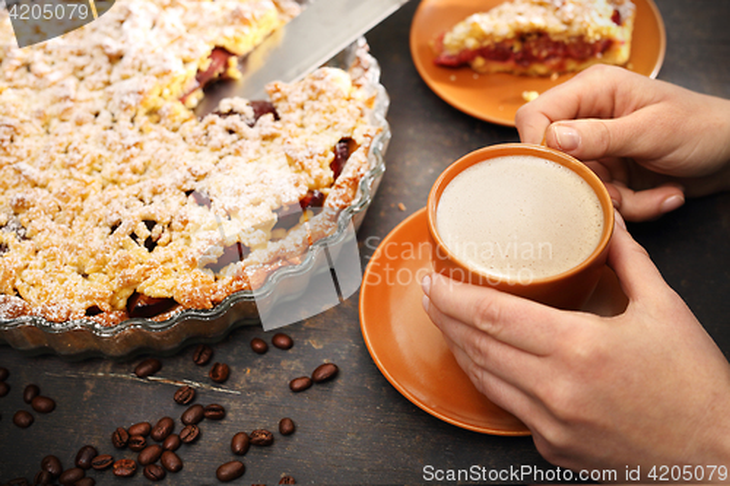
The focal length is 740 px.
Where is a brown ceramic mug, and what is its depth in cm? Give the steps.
Location: (536, 288)
Edges: (434, 186), (600, 275)
Size in the image = √((600 − 434)² + (275 − 186)²) = 188 px
Physical size ≈ 8.2 cm
Depth = focal length × physical size ÷ size in the image = 740 × 8.2 ÷ 188 = 32.3 cm
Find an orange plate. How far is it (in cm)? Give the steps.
Location: (424, 340)
Edges: (365, 273), (529, 431)
Size in the image = √((529 − 365)² + (431 − 273)²) = 228 px
Physical size ≈ 12.0 cm
Depth = focal length × physical size ÷ size in the image = 740 × 12.0 ÷ 228 = 38.9 cm
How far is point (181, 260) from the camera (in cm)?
40.4
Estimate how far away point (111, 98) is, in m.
0.473
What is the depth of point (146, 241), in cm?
41.6
